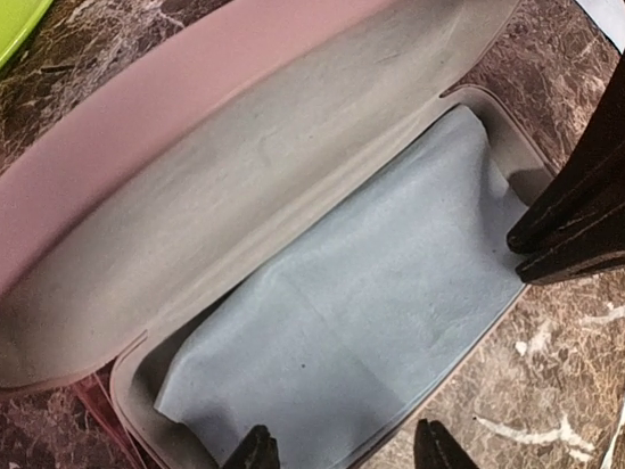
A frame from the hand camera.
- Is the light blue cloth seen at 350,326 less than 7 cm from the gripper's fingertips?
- yes
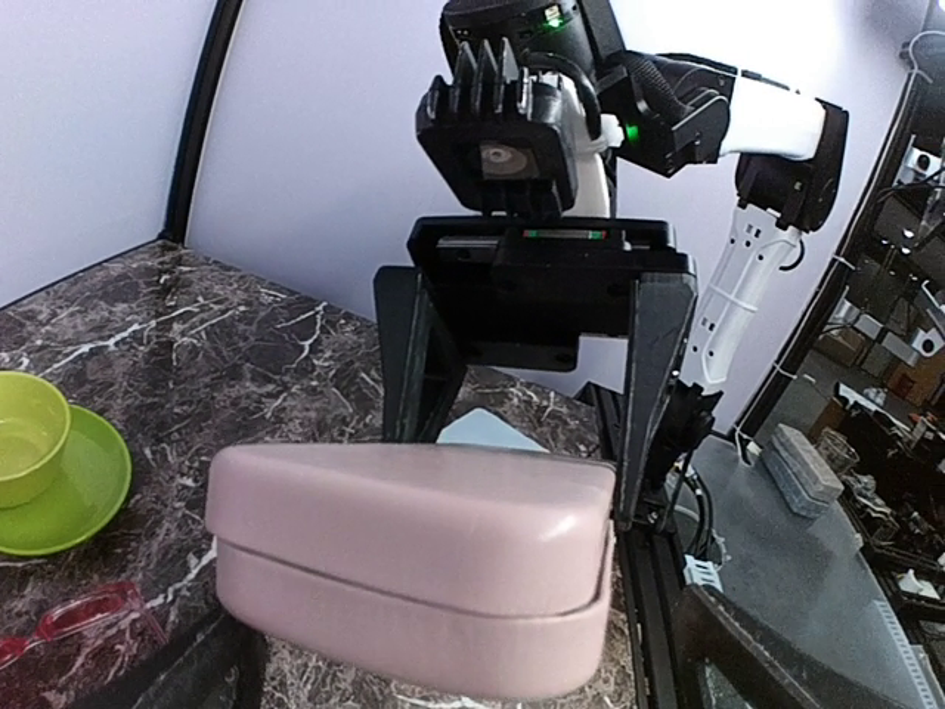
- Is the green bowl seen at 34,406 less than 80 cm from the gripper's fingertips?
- yes
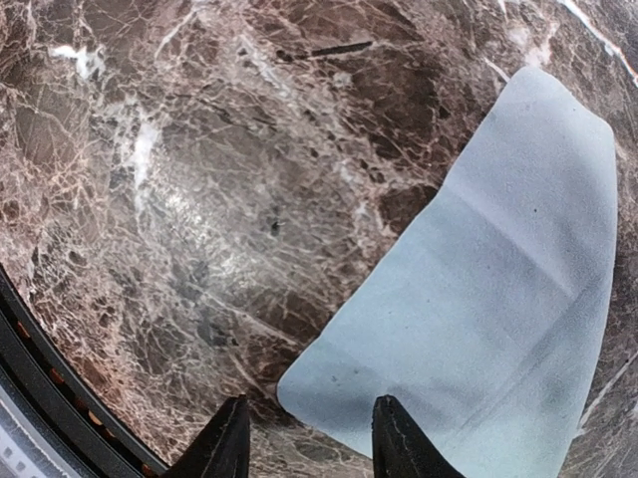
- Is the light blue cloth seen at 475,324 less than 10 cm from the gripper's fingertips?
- yes
